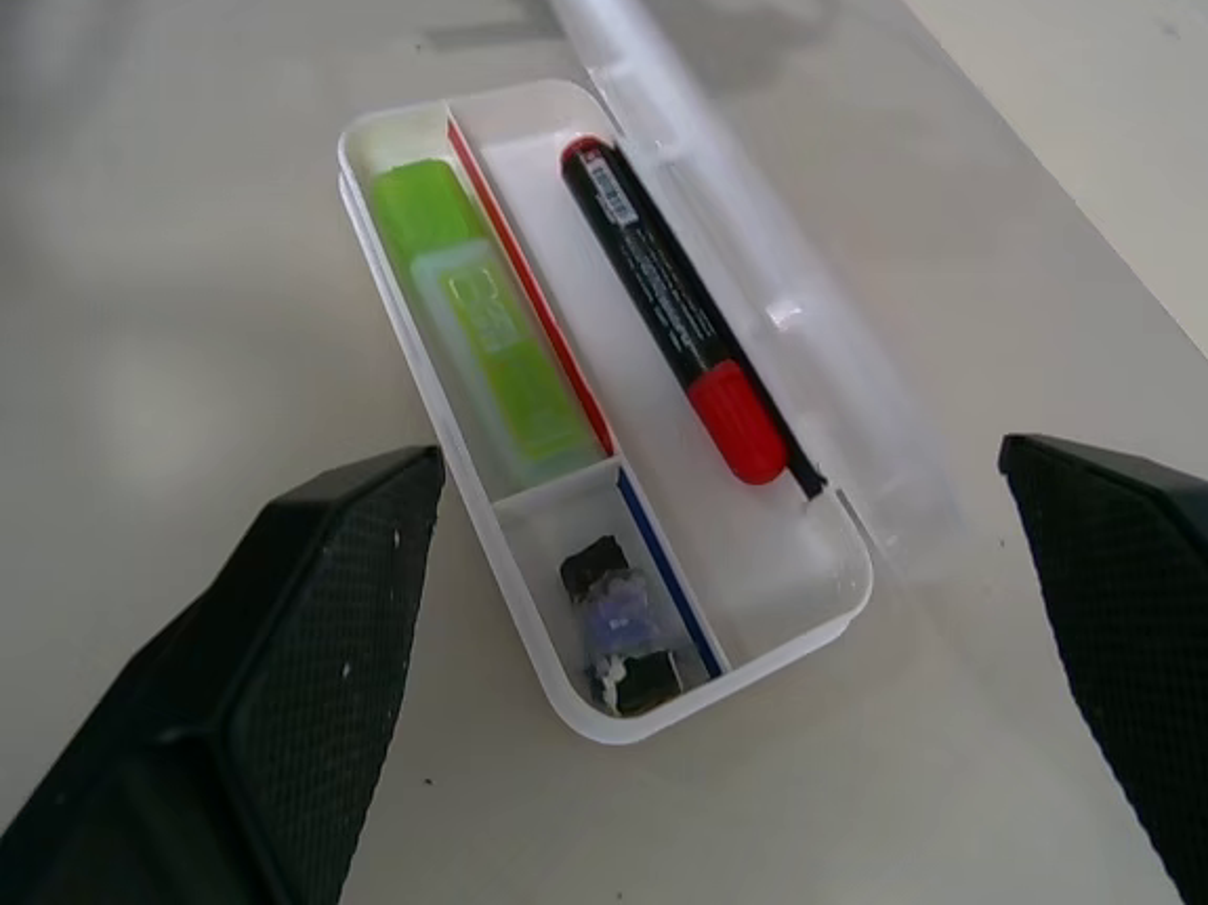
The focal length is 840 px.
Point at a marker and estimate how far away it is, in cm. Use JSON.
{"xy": [675, 305], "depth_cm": 24.7}
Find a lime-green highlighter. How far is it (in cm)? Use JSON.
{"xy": [446, 255], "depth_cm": 24.0}
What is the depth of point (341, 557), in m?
0.072
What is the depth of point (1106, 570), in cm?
8.0
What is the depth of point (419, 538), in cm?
9.4
